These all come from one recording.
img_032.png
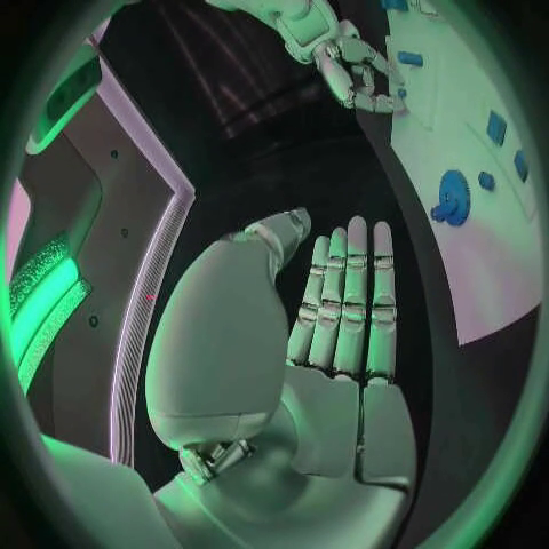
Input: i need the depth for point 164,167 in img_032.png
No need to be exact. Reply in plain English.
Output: It's about 1.2 meters away.
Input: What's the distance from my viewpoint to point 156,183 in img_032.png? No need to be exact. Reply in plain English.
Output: Around 1.2 meters.
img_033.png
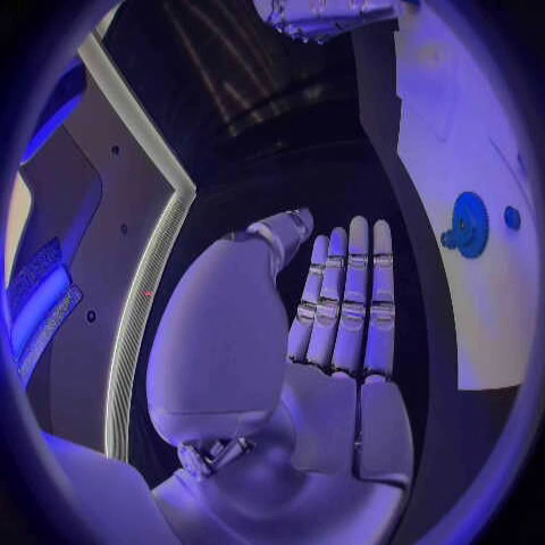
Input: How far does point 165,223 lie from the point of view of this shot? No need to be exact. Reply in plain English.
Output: Looks like 1.3 meters.
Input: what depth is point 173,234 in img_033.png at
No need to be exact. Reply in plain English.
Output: Somewhere near 1.4 meters.
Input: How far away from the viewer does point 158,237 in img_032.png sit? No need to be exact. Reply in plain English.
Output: Close to 1.2 meters.
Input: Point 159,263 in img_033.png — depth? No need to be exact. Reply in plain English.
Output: It's about 1.2 meters away.
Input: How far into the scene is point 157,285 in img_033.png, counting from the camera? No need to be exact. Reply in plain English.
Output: Looks like 1.2 meters.
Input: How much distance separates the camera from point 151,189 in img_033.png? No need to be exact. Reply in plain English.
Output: Looks like 1.1 meters.
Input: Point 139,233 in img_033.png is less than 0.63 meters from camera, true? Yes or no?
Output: no
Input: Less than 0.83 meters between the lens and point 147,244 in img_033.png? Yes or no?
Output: no
